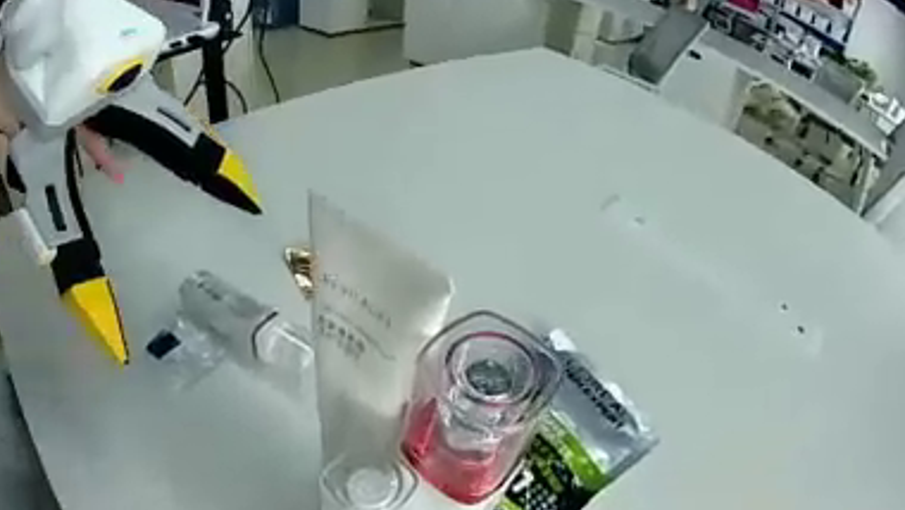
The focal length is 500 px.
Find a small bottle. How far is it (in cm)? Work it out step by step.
Pixel: (244, 325)
Endpoints: (231, 356), (263, 302)
Span in pixels = sqrt((263 - 231)^2 + (356 - 302)^2) = 63 px
Actual span: about 4.5 cm
Distance from the camera = focal length * actual span / span in pixels = 500 * 4.5 / 63 = 35.7 cm
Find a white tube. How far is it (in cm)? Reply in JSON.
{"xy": [377, 301], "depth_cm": 15.6}
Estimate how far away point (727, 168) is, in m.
0.662
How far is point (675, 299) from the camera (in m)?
0.419
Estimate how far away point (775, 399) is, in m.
0.335
